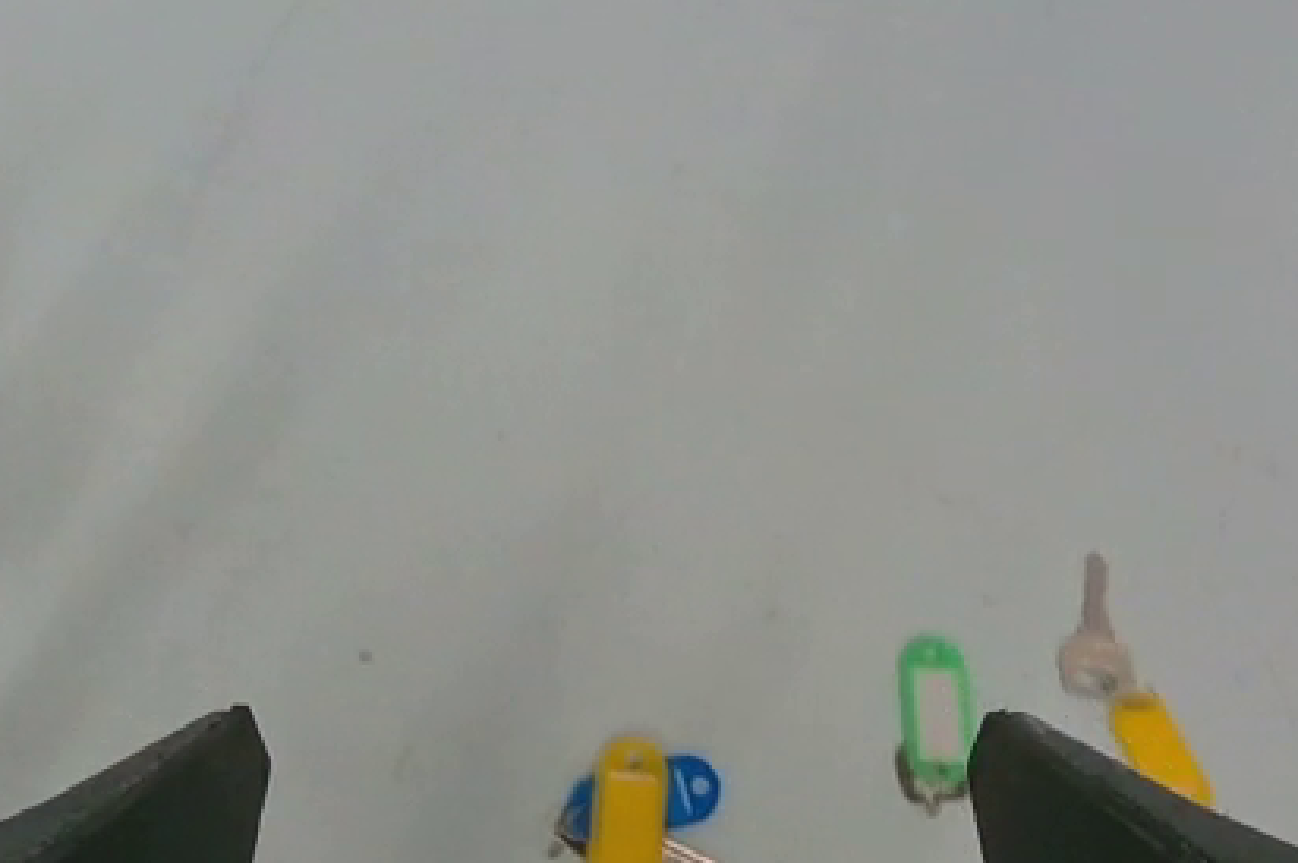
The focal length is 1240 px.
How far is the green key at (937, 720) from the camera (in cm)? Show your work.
Real span ≈ 5.7 cm
Edges: (937, 637), (937, 807)
Span in the image = 807 − 637 = 170 px
Depth = focal length × real span ÷ span in the image = 1240 × 5.7 ÷ 170 = 41.6 cm
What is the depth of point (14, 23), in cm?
44.0
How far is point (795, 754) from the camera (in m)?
0.398
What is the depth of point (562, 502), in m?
0.414
